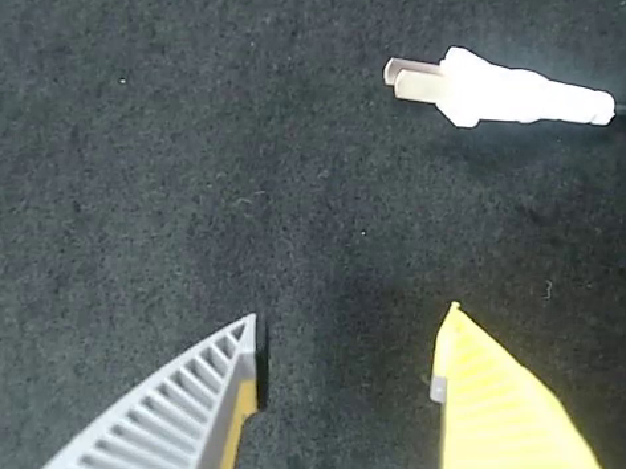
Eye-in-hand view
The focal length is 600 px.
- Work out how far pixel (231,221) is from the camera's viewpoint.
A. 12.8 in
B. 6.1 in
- B
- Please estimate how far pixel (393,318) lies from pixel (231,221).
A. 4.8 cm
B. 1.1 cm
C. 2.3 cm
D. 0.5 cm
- A
